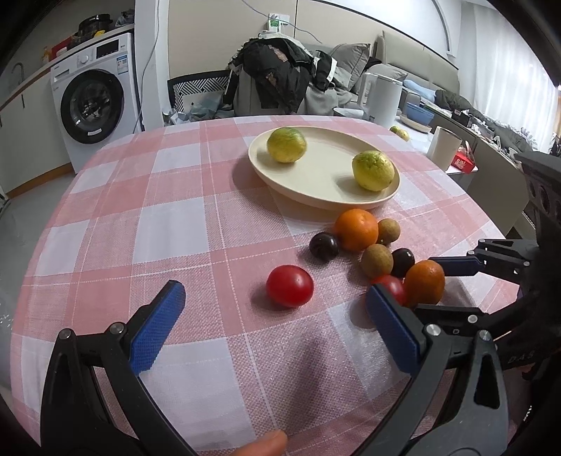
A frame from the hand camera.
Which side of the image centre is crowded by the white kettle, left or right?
right
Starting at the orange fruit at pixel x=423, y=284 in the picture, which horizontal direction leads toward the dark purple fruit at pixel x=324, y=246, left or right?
left
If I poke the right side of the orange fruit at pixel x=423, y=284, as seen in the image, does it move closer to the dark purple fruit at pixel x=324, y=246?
yes
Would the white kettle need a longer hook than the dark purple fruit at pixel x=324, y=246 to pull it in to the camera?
yes
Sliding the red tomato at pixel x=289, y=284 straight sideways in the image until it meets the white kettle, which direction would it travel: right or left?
right
